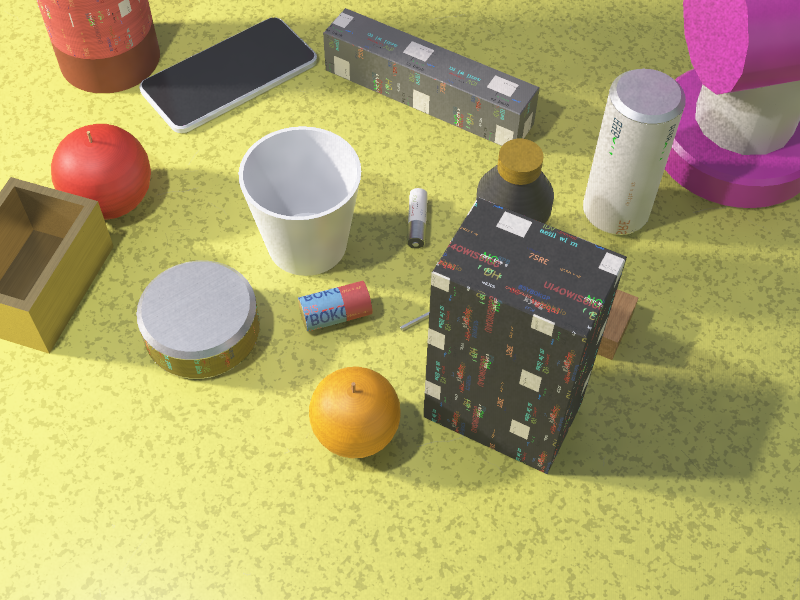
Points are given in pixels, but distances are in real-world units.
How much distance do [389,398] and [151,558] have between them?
18.6 cm

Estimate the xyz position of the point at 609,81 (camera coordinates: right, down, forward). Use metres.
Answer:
(0.183, -0.191, 0.951)

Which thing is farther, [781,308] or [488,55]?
[488,55]

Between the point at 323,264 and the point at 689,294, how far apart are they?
0.915 ft

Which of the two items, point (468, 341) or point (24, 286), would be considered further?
point (24, 286)

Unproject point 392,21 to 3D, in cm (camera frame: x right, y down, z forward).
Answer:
(-0.7, -25.4, 99.1)

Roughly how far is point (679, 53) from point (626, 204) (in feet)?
0.74

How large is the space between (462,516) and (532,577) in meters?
0.06

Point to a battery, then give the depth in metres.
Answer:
[417, 218], 0.846 metres

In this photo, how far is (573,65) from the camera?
0.96 metres

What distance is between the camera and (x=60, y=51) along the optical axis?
2.987 ft

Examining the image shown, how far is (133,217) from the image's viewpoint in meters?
0.86

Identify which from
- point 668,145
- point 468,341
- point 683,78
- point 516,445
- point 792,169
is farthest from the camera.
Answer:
point 683,78

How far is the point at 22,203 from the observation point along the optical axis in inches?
32.40

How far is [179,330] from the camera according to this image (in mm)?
762

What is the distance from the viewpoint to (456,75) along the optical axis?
89.0cm

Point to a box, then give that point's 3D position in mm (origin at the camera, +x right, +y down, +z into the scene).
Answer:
(430, 78), at (25, -182, 891)

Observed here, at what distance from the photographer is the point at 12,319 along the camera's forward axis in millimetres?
764

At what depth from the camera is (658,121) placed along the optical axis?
0.75 metres
